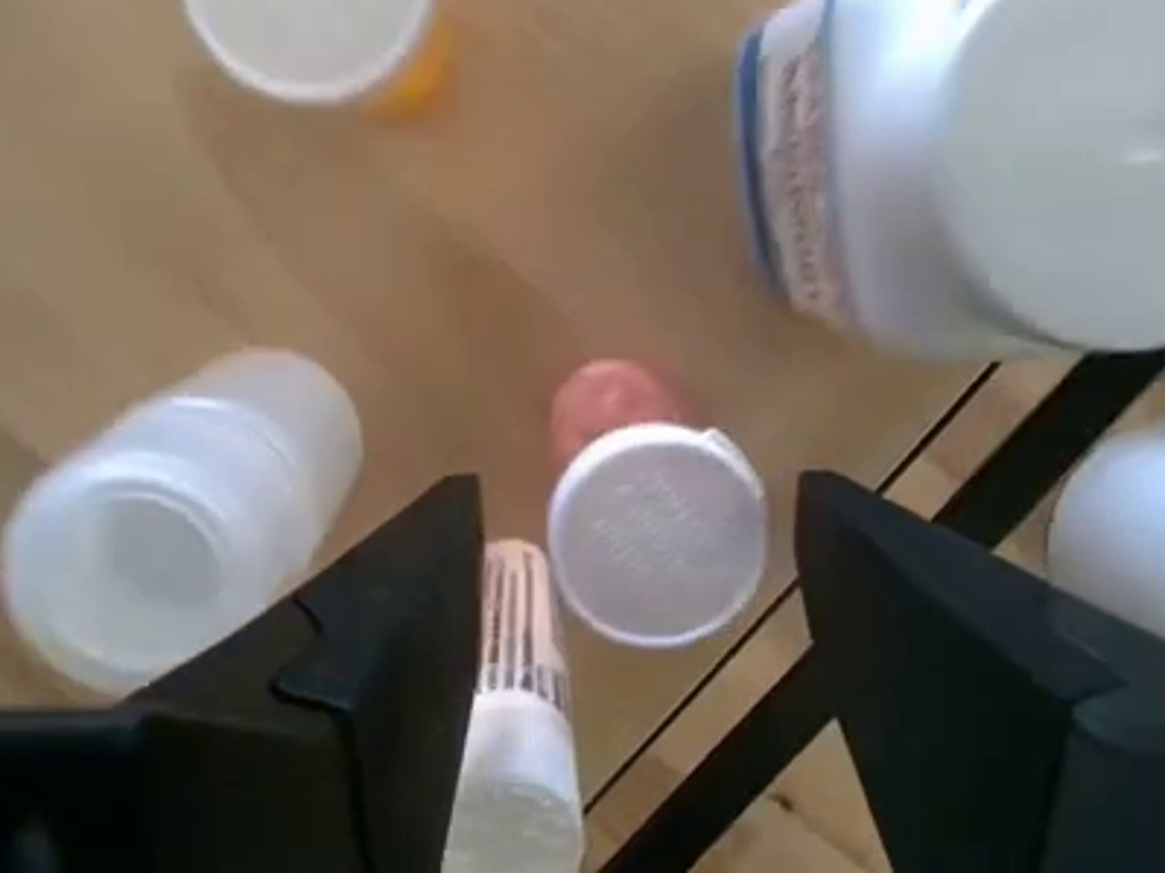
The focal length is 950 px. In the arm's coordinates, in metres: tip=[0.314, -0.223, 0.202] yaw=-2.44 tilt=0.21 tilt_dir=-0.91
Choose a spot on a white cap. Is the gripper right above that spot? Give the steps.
White cap: pixel (655, 527)
Spot straight below the gripper: (653, 508)
Offset right in the picture ≈ -0.001 m
Offset up in the picture ≈ -0.001 m
Picture right, in the arm's axes = (cos(yaw), sin(yaw)) = (cos(-2.44), sin(-2.44)) = (-0.764, -0.645)
Picture up, in the arm's axes = (-sin(yaw), cos(yaw)) = (0.645, -0.764)
Move = offset right × picture right + offset up × picture up = -0.001 × (-0.764, -0.645) + (-0.001) × (0.645, -0.764) = (0.000, 0.001) m
New position = tip + move = (0.314, -0.223) + (0.000, 0.001) = (0.314, -0.222) m
Distance to move = √(0.000² + 0.001²) = 0.001 m
Lined up (within 0.02 m)? 0.001 < 0.02, so yes
